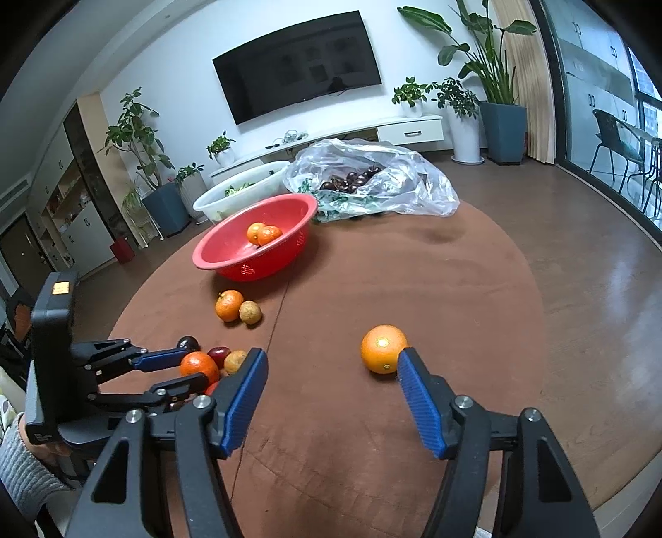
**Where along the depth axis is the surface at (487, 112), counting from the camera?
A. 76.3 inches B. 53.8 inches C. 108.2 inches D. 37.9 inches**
B

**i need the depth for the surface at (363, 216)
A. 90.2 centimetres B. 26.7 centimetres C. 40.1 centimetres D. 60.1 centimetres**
C

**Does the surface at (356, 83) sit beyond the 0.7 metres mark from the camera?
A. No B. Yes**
B

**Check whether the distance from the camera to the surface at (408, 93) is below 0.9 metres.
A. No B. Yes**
A

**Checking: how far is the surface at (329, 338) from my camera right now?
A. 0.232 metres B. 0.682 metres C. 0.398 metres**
A

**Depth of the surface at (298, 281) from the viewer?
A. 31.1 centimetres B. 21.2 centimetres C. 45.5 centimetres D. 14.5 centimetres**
A

